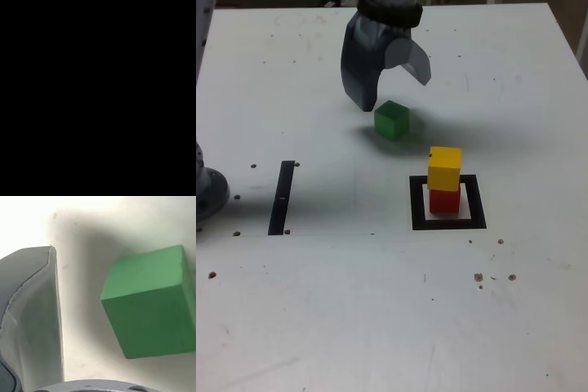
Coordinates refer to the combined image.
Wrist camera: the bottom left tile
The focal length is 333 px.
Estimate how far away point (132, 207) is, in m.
0.17
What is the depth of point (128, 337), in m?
0.17
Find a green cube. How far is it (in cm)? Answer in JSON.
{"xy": [153, 301], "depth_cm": 15.4}
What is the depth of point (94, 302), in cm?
21.5
